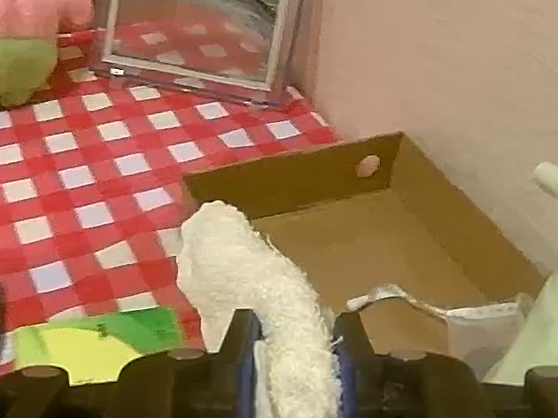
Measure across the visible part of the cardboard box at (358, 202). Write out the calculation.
True size: about 12.7 cm
Opposite edges: (349, 143), (372, 287)
Size in pixels = sqrt((372 - 349)^2 + (287 - 143)^2) = 146 px
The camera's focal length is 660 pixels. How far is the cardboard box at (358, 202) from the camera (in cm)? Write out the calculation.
Depth = focal length * true size / size in pixels = 660 * 12.7 / 146 = 57.4 cm
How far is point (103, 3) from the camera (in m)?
0.670
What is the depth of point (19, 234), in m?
0.504
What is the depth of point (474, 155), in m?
0.531
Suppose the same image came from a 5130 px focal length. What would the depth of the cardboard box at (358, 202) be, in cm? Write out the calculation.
Depth = focal length * true size / size in pixels = 5130 * 12.7 / 146 = 446.2 cm
